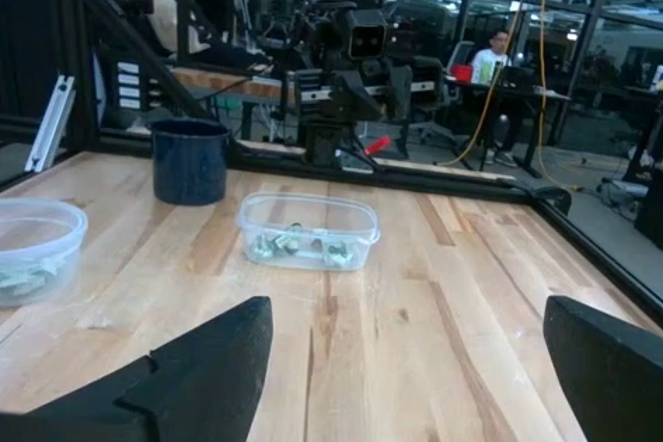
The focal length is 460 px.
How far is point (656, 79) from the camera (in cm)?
346.2
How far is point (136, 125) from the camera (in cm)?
74.5
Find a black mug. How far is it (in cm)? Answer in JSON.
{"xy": [191, 159], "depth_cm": 54.2}
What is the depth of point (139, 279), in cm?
40.5
